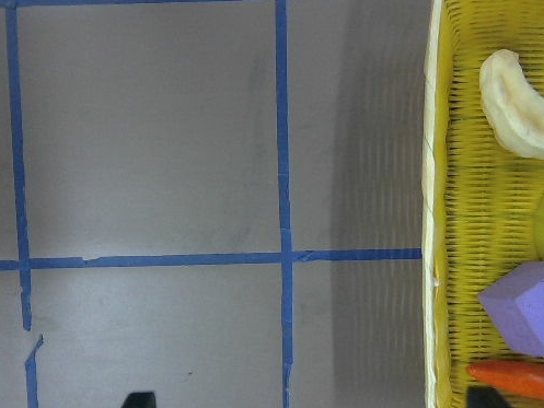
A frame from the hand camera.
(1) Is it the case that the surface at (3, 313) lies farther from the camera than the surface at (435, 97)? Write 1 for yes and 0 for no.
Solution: 1
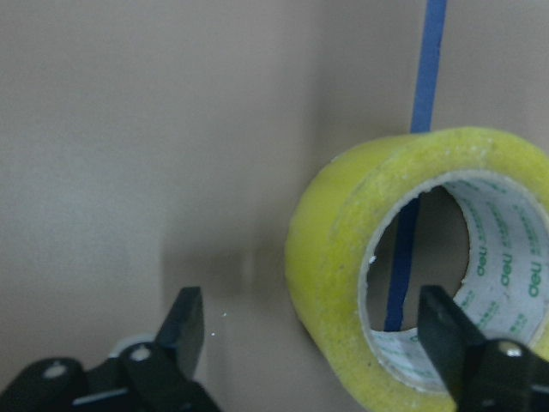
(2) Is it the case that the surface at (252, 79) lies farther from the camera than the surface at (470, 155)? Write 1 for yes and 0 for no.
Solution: 1
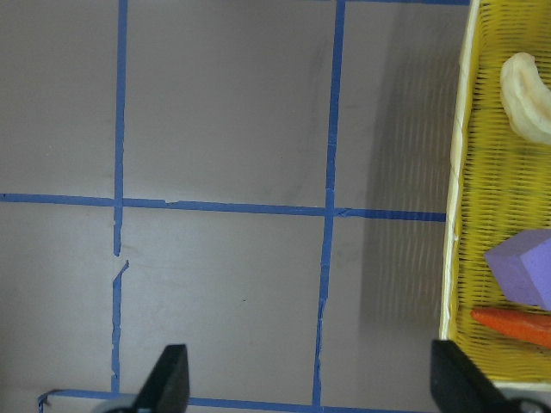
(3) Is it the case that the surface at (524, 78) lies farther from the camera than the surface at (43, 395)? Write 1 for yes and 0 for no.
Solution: 0
